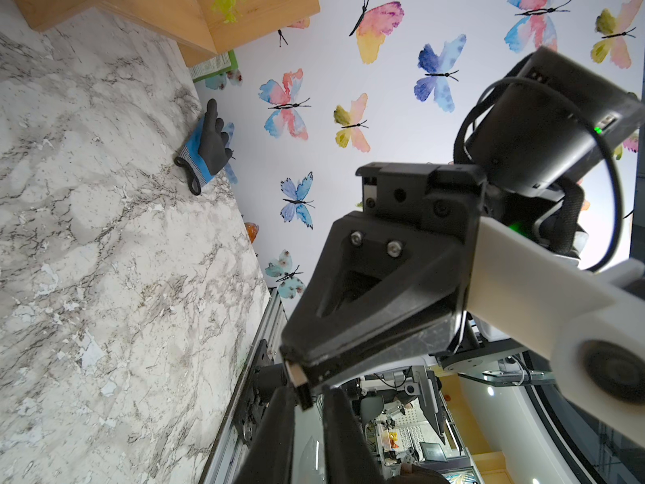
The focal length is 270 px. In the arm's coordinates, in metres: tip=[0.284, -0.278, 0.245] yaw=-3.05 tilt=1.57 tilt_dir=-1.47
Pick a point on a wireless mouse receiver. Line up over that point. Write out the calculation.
Wireless mouse receiver: pixel (293, 374)
Going straight down, the gripper lands at: (308, 400)
Gap right in the picture ~ -0.019 m
Gap up in the picture ~ -0.005 m (as if seen from straight overhead; perspective puts the point's pixel above the landing spot)
Picture right, in the arm's axes = (cos(yaw), sin(yaw)) = (cos(-3.05), sin(-3.05)) = (-0.996, -0.091)
Picture up, in the arm's axes = (-sin(yaw), cos(yaw)) = (0.091, -0.996)
Move = gap right * picture right + gap up * picture up = -0.019 * (-0.996, -0.091) + (-0.005) * (0.091, -0.996) = (0.018, 0.007) m
Goal = tip + move = (0.284, -0.278) + (0.018, 0.007) = (0.302, -0.271) m
Distance to move = sqrt(0.018**2 + 0.007**2) = 0.019 m
Lined up to begin with (within 0.02 m)? 0.019 < 0.02, so yes
